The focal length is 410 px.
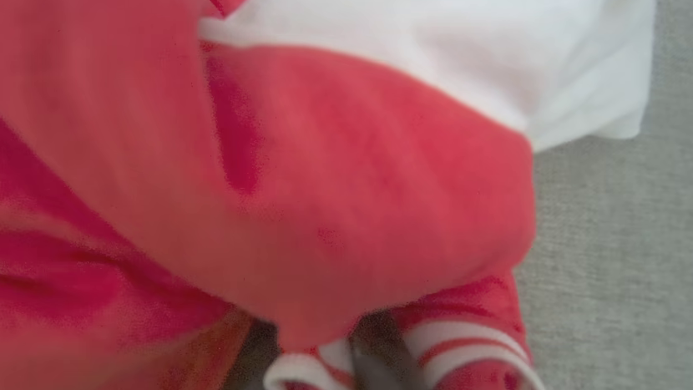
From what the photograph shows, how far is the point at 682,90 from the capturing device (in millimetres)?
130

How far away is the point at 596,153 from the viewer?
0.389ft

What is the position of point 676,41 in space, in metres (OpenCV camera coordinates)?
(0.108, -0.050, 0.137)

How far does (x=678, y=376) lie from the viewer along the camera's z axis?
10.0cm

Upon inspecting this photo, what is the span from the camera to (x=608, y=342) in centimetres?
10.2

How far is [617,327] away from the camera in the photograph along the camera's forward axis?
103 mm

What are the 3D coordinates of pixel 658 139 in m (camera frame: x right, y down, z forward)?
(0.091, -0.016, 0.122)

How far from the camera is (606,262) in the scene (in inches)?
4.26

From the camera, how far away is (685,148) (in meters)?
0.122

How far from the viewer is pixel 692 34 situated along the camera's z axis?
13.9 centimetres

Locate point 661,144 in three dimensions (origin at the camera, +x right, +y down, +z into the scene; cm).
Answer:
(9.2, -1.5, 12.2)

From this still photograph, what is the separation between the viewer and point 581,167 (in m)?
0.117
